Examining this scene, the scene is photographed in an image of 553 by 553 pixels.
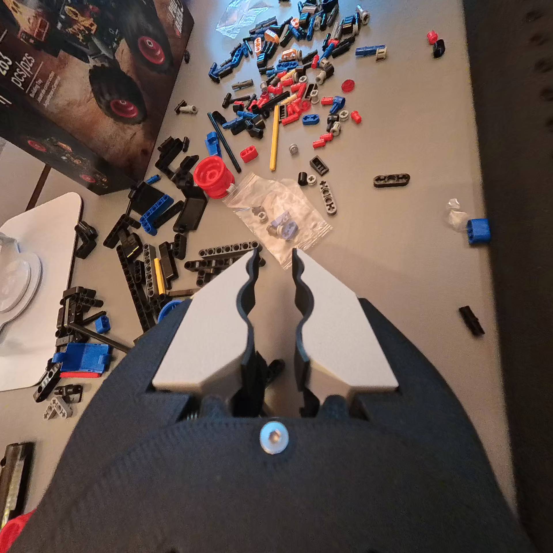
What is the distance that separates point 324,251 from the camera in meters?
0.169

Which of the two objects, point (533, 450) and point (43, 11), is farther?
point (43, 11)

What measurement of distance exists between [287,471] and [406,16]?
1.080 ft

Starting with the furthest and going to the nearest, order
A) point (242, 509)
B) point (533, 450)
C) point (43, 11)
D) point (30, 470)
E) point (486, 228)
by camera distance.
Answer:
point (30, 470) → point (43, 11) → point (486, 228) → point (533, 450) → point (242, 509)

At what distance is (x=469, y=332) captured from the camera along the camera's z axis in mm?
129

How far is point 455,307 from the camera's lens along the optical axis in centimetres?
13.4

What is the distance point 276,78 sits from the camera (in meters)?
0.229

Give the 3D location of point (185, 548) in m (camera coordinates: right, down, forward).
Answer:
(-0.014, 0.043, 0.036)

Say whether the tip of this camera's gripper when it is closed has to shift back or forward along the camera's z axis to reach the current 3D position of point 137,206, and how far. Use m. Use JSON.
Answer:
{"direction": "forward", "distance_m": 0.094}

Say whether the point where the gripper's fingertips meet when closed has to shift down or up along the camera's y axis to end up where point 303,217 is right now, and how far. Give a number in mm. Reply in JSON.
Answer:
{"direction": "up", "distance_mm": 30}

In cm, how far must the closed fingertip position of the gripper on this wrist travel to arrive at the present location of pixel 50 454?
25.7

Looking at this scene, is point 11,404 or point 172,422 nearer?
point 172,422

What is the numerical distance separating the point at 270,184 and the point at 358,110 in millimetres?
95

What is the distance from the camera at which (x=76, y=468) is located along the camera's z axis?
4.8 cm

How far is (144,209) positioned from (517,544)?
11.52 inches

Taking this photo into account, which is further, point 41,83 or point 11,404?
point 11,404

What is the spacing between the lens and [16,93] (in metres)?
0.165

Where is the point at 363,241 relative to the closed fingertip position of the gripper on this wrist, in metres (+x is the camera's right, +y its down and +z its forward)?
(0.061, -0.009, 0.011)

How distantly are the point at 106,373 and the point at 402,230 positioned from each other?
10.36 inches

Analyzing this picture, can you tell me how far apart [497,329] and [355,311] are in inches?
3.87

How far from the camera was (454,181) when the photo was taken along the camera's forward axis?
0.153 metres

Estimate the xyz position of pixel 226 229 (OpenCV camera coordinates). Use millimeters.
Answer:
(-44, -41, 203)

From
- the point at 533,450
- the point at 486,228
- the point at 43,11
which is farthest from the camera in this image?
the point at 43,11

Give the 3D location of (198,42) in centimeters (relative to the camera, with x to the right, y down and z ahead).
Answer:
(-10.2, -30.3, 30.1)

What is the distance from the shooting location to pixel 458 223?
0.144 m

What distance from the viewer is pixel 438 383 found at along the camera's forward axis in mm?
63

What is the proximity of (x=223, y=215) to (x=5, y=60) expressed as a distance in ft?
0.566
